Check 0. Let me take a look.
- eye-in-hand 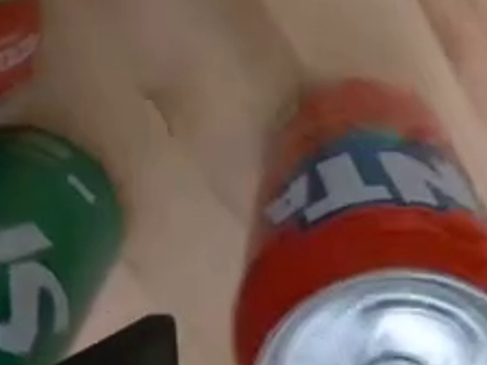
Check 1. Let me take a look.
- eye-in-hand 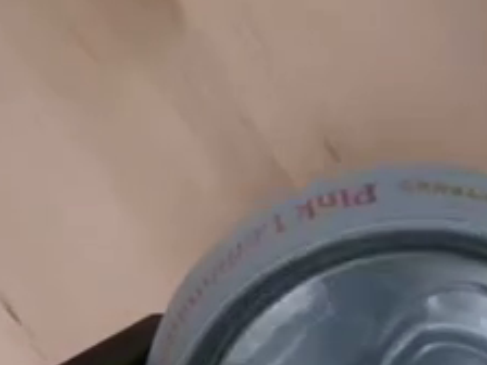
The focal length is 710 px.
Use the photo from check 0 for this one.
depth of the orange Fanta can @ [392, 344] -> around 11.9 centimetres
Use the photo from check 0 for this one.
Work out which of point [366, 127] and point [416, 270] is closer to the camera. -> point [416, 270]
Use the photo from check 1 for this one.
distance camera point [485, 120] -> around 18.0 centimetres
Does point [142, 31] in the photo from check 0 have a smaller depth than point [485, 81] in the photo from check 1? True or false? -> false
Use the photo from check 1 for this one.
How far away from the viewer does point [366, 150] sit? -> around 18.6 centimetres
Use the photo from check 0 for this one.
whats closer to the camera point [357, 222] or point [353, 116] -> point [357, 222]
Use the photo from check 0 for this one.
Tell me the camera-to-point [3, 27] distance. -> around 19.6 centimetres
